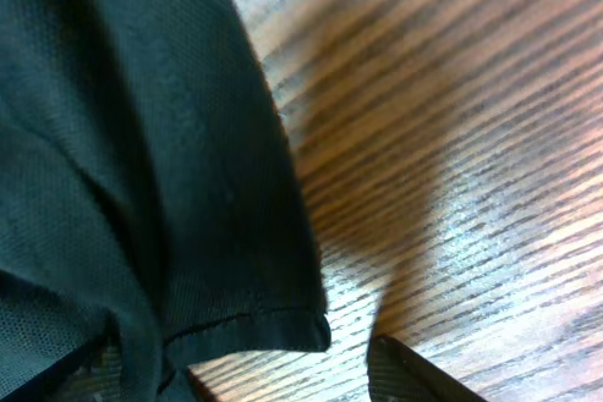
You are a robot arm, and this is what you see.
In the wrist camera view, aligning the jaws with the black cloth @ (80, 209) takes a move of 0.032m left and 0.039m up.
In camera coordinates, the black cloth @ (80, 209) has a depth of 0.079m.
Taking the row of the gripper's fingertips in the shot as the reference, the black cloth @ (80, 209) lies above it.
